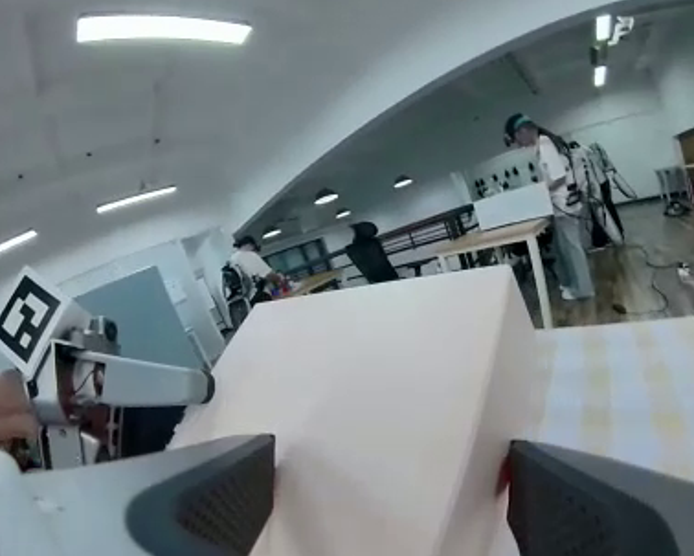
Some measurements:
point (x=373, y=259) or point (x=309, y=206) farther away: Point (x=309, y=206)
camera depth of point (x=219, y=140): 4.53 m
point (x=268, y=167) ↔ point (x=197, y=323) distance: 3.10 m
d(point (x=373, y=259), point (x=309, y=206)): 3.62 m
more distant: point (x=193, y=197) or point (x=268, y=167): Point (x=193, y=197)
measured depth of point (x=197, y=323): 4.98 m
